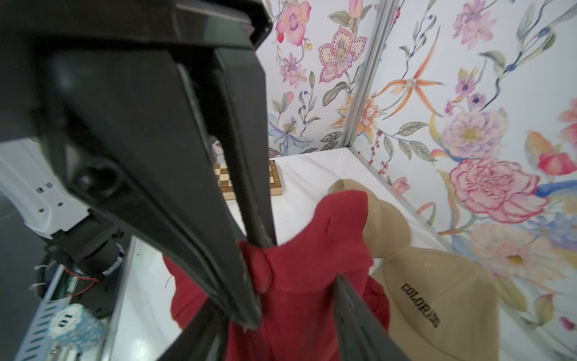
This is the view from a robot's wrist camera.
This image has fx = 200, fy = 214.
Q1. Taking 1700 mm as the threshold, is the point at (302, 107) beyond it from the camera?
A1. Nope

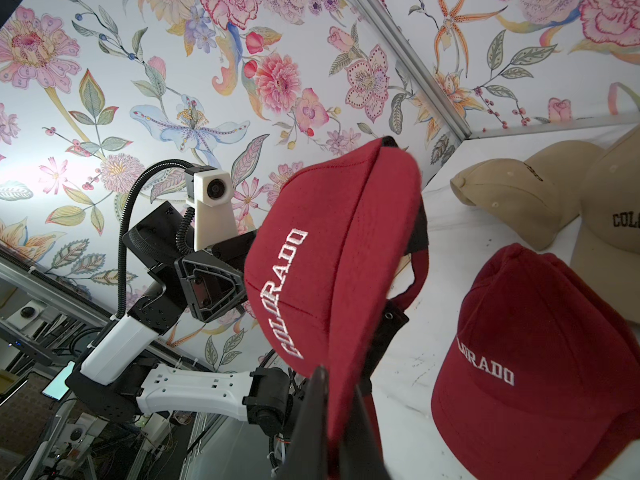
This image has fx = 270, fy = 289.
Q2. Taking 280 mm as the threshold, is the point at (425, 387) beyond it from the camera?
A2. Yep

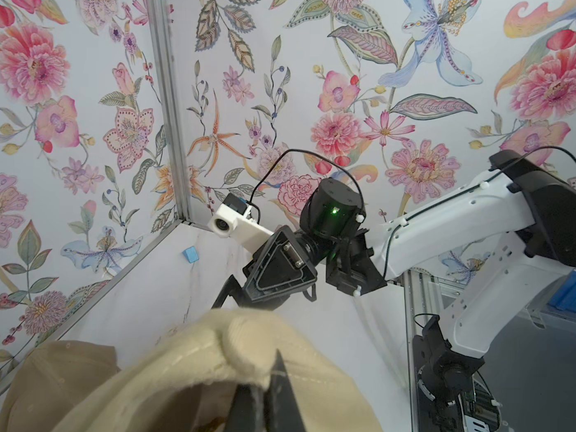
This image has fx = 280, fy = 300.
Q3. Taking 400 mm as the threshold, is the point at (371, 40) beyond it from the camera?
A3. Yep

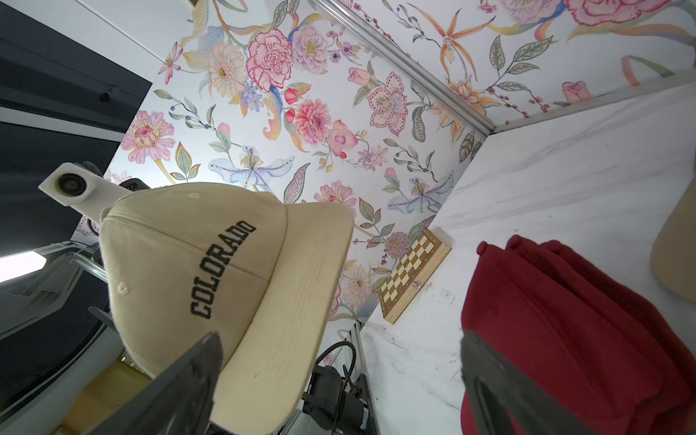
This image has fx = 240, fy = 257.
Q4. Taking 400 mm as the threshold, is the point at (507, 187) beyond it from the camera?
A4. Yep

